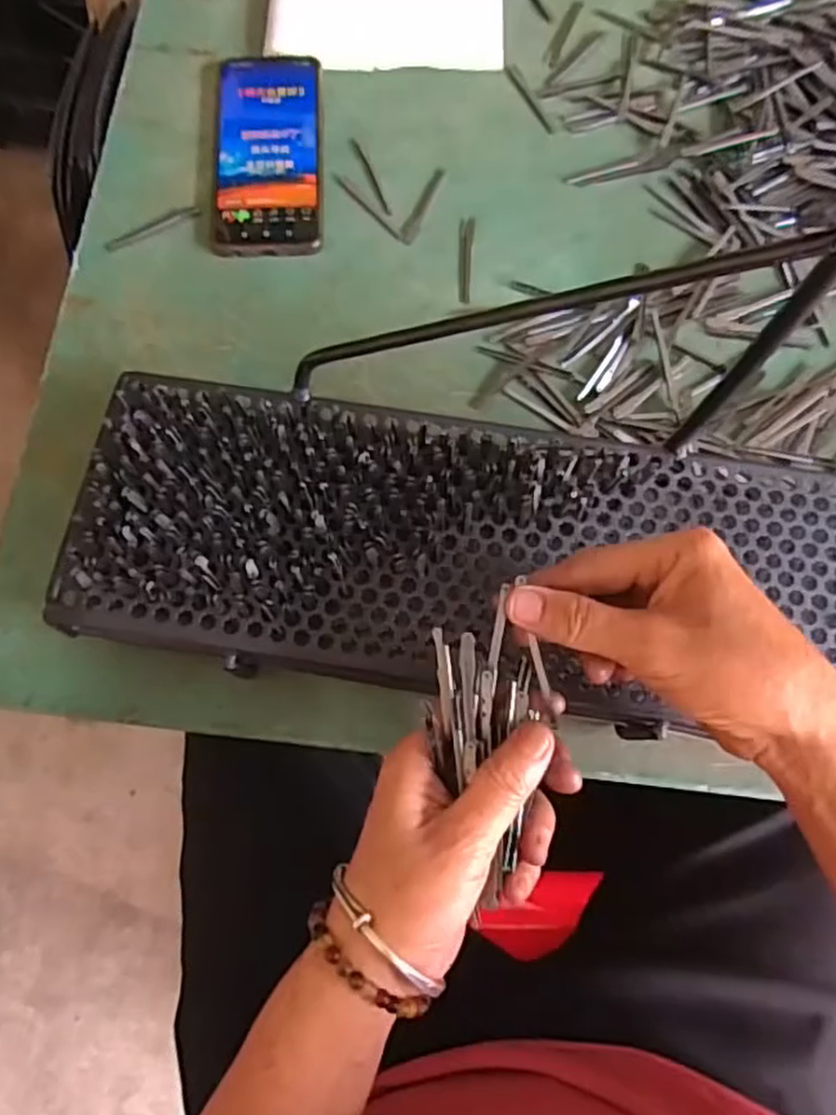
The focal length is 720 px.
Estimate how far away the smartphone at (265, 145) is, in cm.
50.5
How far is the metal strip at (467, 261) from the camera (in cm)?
48.8
